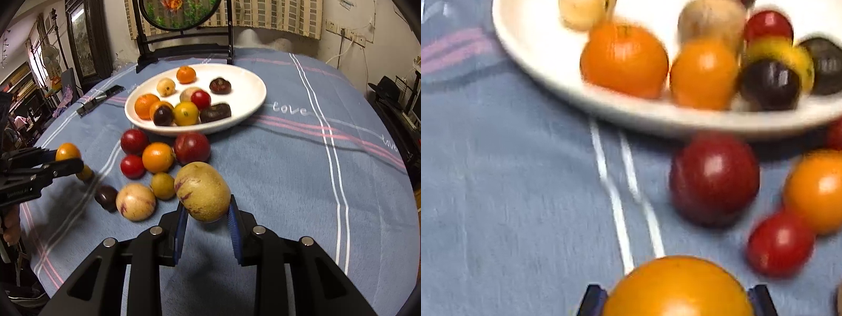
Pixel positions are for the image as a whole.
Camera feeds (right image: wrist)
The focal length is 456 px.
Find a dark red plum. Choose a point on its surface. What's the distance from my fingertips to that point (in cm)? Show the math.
Where the fingertips would meet: at (674, 298), depth ≈ 13.1 cm
Dark red plum: at (714, 179), depth ≈ 17.9 cm
Ahead = object depth − fingertip depth = 17.9 − 13.1 = 4.8 cm
Right of the fingertips ≈ 1.6 cm
Down from the fingertips ≈ -3.5 cm
Total distance = √(ahead² + right² + down²) = √(4.8² + 1.6² + (-3.5)²) = 6.2 cm
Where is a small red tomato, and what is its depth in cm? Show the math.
Location: (779, 242)
Edge pixels: (751, 269), (808, 223)
Apparent size = √((808 − 751)² + (269 − 223)²) = 73 px
Real size ≈ 3.0 cm
Distance = focal length × real size ÷ apparent size = 456 × 3.0 ÷ 73 = 18.7 cm
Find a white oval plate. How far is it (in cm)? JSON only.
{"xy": [542, 37], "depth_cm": 26.5}
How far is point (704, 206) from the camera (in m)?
0.182
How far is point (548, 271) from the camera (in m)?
0.173
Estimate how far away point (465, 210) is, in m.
0.184
